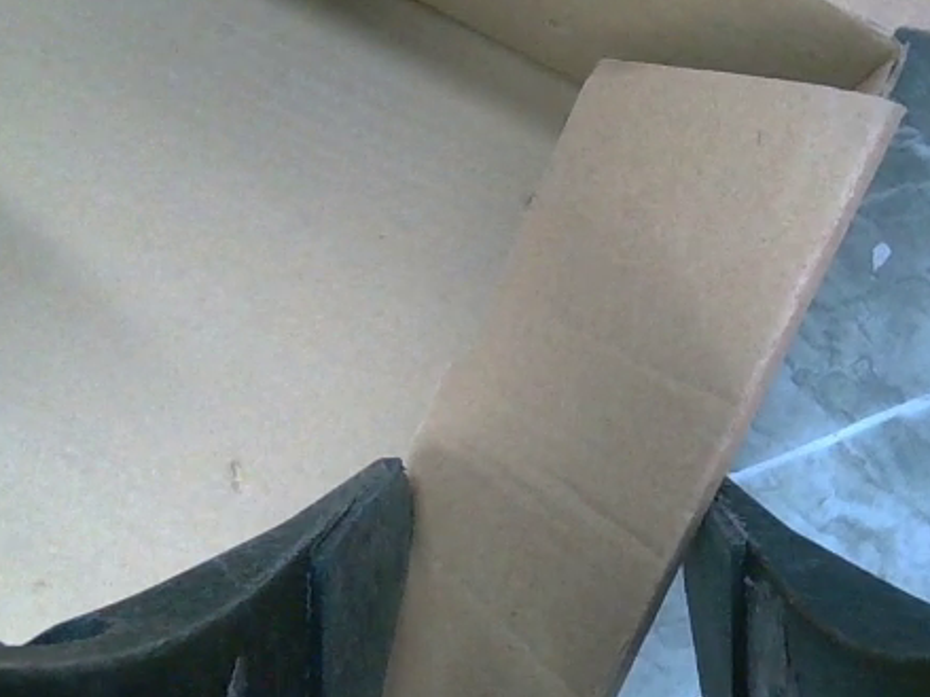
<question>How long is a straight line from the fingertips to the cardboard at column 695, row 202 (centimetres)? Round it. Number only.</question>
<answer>6</answer>
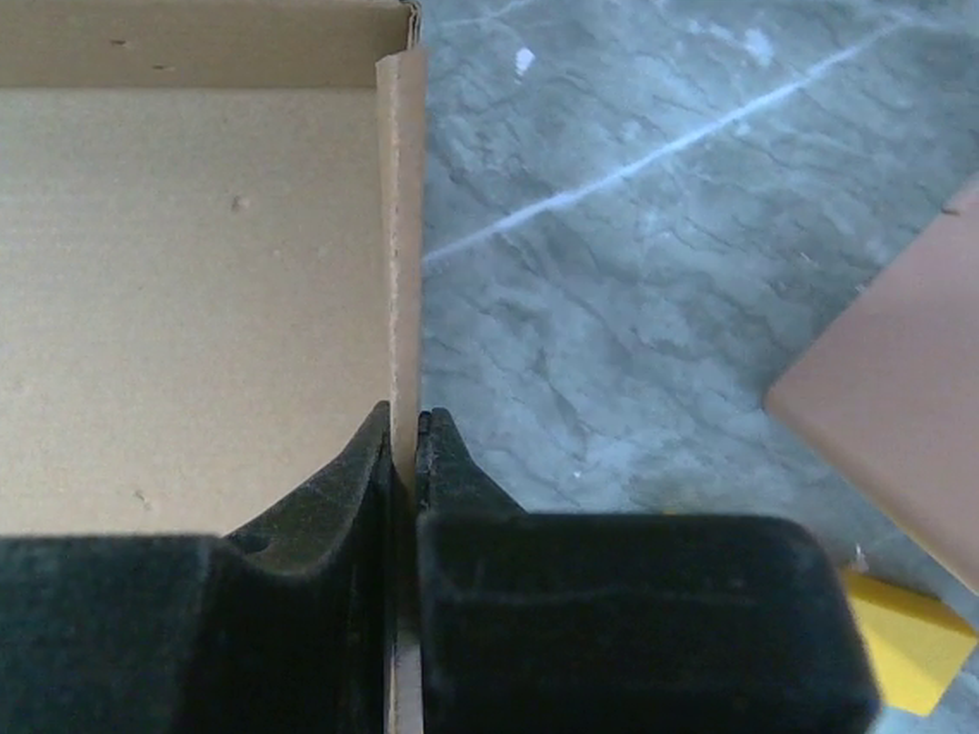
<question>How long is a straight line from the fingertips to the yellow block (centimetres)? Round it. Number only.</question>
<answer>15</answer>
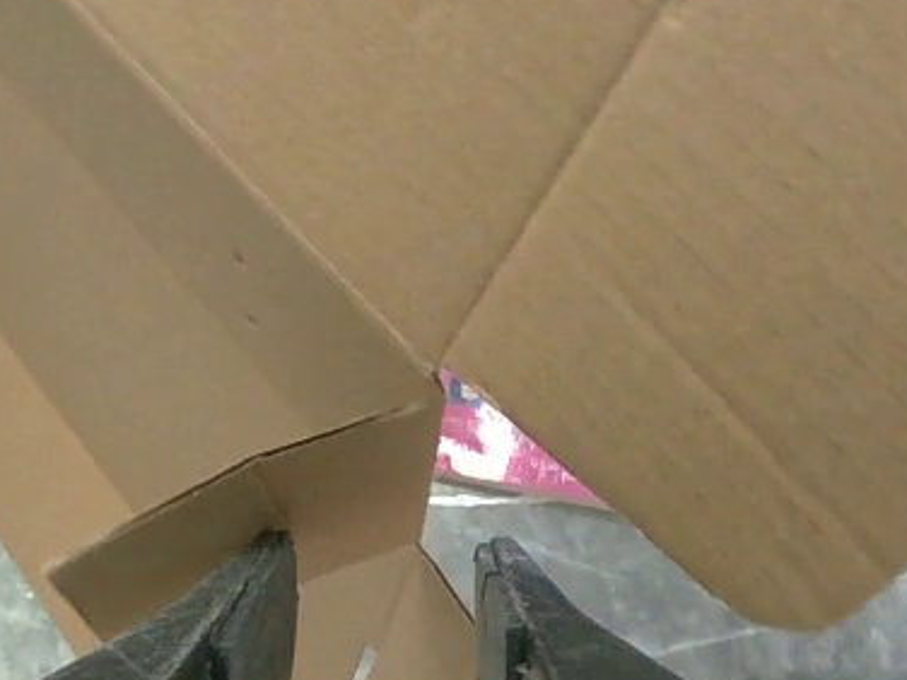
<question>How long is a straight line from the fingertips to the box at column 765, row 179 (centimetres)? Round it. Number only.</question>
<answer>8</answer>
